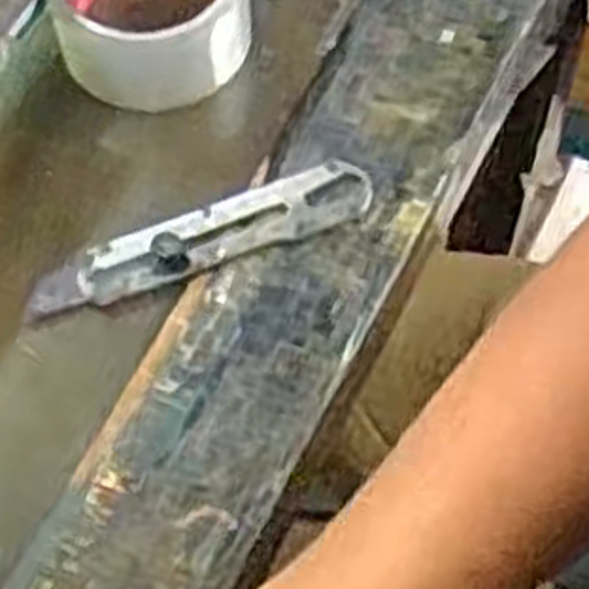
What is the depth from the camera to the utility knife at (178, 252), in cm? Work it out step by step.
Opposite edges: (29, 302), (370, 182)
Physical size across the view ≈ 15.7 cm
Apparent size = sqrt((370 - 29)^2 + (302 - 182)^2) = 361 px
Focal length ≈ 1290 px
Depth = focal length * physical size / apparent size = 1290 * 15.7 / 361 = 56.1 cm
